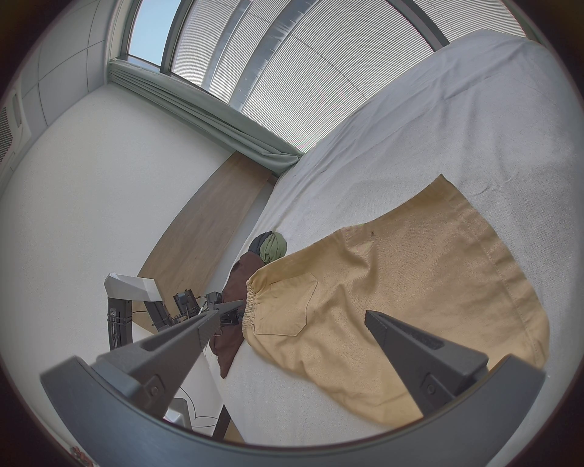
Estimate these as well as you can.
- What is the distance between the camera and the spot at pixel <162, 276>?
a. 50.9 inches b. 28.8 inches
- b
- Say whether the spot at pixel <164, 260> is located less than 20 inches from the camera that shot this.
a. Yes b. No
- b
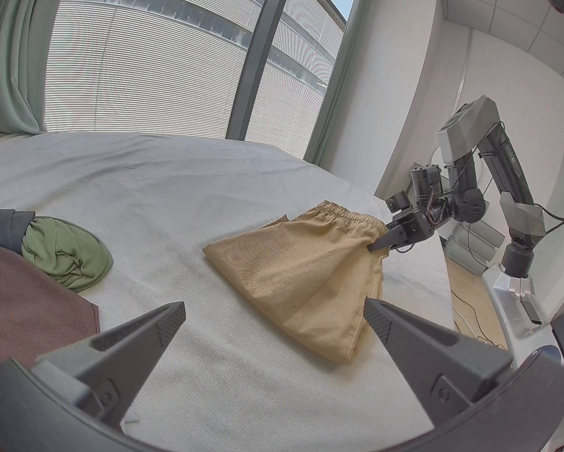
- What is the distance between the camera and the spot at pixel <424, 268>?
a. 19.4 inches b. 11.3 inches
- a
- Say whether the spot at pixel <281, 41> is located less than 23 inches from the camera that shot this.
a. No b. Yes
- a
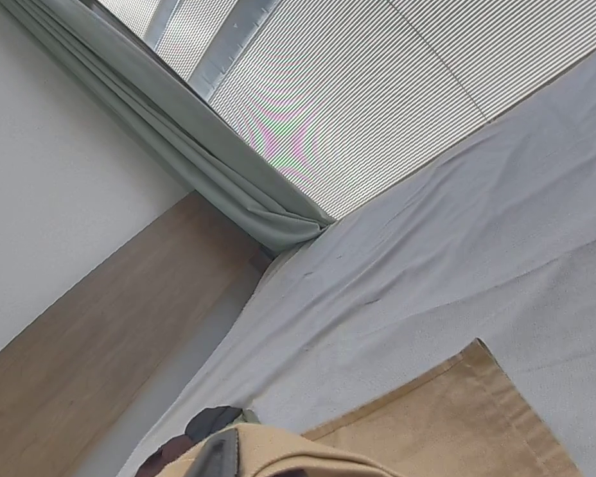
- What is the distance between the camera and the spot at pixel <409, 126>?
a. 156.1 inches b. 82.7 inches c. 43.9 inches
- c
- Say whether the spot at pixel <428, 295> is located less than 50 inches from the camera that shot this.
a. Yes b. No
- a
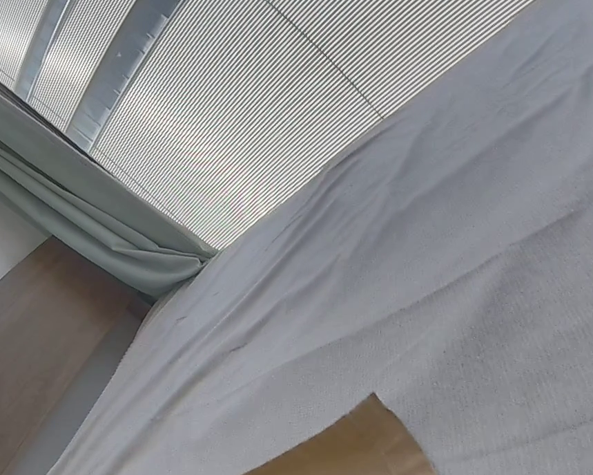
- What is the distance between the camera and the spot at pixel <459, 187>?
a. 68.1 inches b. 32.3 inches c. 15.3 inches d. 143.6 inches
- c
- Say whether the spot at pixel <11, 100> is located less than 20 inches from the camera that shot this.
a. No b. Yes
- a
